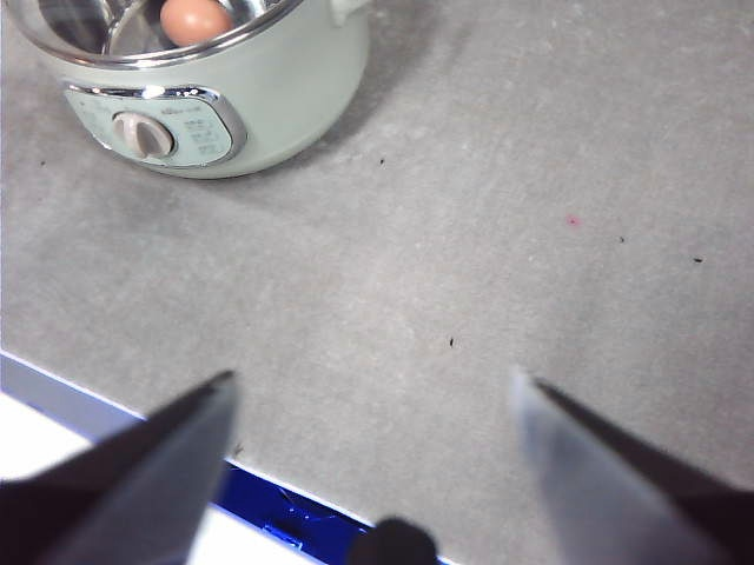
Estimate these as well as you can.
Query: Work out how far left or right the egg at (194, 19) is from the claw. I need it in centimetres. Number only. Use signs: + is right.
Result: -14.9
Query: Work out how far left or right the pot at (213, 106) is from the claw. I need it in centimetres. Number only. Count right as positive.
Result: -11.2
Query: Would you say the end effector should go up or down, in its camera view, to point directly at the egg at (194, 19)?
Result: up
Query: Up or down relative to the camera picture to get the arm pointing at the pot at (213, 106)?
Result: up
Query: What's the forward offset of the pot at (213, 106) from the fingertips along the tool axis (centimetres)? Number only.
Result: 25.8
